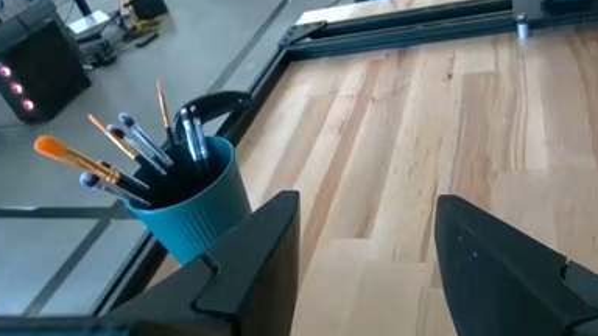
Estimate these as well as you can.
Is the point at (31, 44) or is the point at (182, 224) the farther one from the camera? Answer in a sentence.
It's the point at (31, 44).
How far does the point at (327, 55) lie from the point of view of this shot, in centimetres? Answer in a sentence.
I'd estimate 69 cm.
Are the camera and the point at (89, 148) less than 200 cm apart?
Nope
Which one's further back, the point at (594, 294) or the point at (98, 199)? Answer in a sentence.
The point at (98, 199) is the more distant one.
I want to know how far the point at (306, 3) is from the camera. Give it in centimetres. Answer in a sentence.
I'd say 350 cm.
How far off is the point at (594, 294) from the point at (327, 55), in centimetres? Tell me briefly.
65 cm or so.
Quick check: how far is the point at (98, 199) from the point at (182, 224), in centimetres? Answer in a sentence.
It comes to 211 cm.
